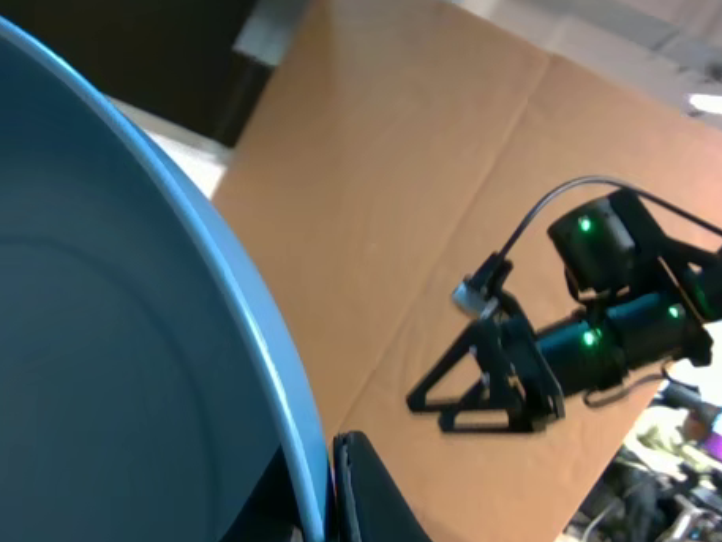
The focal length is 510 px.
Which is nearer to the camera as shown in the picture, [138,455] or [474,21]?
[138,455]

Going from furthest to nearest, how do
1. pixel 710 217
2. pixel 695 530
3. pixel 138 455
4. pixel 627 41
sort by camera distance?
1. pixel 627 41
2. pixel 695 530
3. pixel 710 217
4. pixel 138 455

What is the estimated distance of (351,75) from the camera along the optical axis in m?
0.874

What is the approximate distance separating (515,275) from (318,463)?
2.678ft

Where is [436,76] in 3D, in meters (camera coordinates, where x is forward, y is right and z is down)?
(0.855, 0.123, -0.320)

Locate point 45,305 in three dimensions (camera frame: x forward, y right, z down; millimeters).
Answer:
(130, -84, 9)

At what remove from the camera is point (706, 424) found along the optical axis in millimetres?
2463

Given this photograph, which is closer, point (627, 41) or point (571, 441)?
point (571, 441)

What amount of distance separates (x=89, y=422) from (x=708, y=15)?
3.436m

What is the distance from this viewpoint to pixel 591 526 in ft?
9.949

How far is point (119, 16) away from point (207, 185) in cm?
33.1

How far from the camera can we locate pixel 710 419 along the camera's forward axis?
2451 mm

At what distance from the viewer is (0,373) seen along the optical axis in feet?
0.441

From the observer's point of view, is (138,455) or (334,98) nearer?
(138,455)

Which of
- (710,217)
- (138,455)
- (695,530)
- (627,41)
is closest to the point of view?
(138,455)

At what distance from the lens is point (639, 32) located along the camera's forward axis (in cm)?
279.8

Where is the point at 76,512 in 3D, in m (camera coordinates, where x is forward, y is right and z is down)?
(0.131, -0.076, 0.065)

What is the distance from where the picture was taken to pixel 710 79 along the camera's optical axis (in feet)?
9.123

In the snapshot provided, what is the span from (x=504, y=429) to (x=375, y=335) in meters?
0.459

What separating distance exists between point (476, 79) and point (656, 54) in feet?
8.292

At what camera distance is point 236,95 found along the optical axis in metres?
0.882

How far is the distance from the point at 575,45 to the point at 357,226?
255.5 centimetres

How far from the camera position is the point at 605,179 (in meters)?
0.818
